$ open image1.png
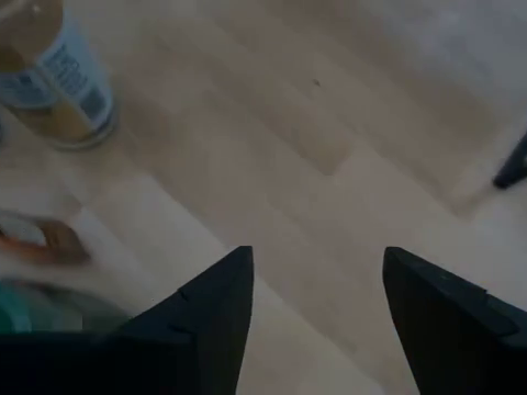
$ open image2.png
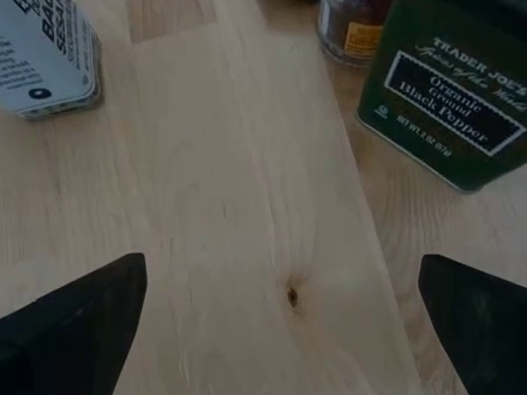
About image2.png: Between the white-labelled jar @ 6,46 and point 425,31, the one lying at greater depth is the white-labelled jar @ 6,46.
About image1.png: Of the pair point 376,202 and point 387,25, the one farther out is point 387,25.
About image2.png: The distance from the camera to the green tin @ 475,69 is 10.5 centimetres.
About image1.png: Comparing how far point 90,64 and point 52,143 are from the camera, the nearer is point 90,64.
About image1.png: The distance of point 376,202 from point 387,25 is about 17.2 centimetres.
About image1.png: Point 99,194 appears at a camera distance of 24.7 centimetres.
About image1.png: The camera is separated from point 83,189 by 24.8 centimetres.
